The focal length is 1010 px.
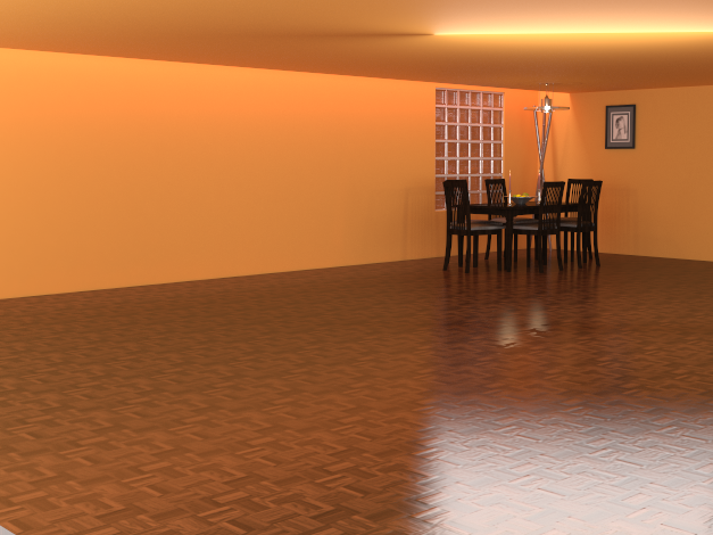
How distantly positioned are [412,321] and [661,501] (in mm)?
3339

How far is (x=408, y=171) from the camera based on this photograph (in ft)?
32.5

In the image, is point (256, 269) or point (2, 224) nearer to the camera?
point (2, 224)

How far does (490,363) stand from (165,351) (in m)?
1.68

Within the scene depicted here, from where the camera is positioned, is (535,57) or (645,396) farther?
(535,57)

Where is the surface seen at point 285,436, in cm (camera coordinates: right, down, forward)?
(-25, 60, 363)

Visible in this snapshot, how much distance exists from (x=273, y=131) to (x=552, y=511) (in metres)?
6.35

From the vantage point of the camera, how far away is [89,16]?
17.1 ft

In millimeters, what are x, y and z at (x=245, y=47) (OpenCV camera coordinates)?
(-723, -1433, 6573)

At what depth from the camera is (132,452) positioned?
3457mm

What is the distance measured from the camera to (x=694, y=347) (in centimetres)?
525

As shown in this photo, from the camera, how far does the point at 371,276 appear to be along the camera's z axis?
28.3ft

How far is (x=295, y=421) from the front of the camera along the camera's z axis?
3.83 m

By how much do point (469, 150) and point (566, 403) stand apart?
21.9ft

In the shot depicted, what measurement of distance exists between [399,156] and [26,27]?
4701mm

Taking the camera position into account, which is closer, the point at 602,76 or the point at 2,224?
the point at 2,224

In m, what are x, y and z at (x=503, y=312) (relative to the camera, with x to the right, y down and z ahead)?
(0.95, 0.29, 6.52)

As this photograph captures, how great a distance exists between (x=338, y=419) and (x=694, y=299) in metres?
4.04

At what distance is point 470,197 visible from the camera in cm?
1055

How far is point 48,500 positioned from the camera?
2.99 metres

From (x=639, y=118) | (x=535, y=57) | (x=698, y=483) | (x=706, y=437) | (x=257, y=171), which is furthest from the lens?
(x=639, y=118)

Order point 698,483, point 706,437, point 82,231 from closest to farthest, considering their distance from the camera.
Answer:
point 698,483
point 706,437
point 82,231

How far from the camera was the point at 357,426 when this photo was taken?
376 centimetres
